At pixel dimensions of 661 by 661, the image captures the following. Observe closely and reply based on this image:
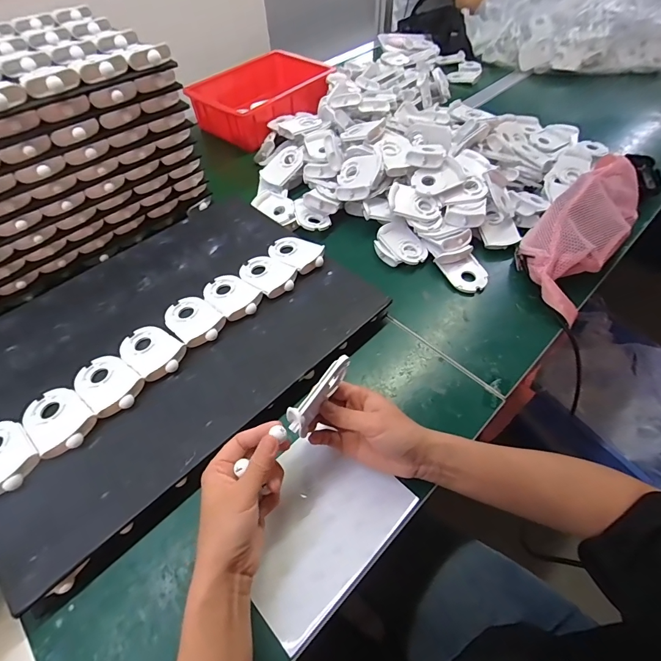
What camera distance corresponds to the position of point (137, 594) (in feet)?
1.13

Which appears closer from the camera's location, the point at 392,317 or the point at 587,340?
the point at 392,317

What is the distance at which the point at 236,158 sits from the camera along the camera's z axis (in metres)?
0.90

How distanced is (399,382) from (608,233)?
364 mm

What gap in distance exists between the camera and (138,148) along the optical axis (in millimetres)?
537

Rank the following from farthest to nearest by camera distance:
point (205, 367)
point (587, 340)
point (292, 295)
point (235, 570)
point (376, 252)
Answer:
point (587, 340), point (376, 252), point (292, 295), point (205, 367), point (235, 570)

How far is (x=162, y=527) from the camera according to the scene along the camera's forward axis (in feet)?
1.24

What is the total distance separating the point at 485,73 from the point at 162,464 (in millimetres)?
1246

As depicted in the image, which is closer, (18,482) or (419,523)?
(18,482)

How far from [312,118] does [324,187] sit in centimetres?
21.5

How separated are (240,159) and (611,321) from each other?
1.17m

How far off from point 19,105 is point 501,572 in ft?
2.63

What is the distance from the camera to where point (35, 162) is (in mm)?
462

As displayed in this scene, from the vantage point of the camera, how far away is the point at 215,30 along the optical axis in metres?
1.08

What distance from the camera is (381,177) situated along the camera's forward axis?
2.012 feet

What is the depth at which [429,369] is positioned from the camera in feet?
1.57

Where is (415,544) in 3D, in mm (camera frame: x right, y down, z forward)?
(127, 319, 558)

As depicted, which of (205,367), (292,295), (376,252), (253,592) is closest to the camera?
(253,592)

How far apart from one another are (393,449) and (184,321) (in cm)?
31.0

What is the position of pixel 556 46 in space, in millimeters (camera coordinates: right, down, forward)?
(561, -708, 931)

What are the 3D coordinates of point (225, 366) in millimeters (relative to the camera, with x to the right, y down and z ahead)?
(-129, 44, 455)

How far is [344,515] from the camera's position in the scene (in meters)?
0.37

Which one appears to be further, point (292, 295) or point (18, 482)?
point (292, 295)
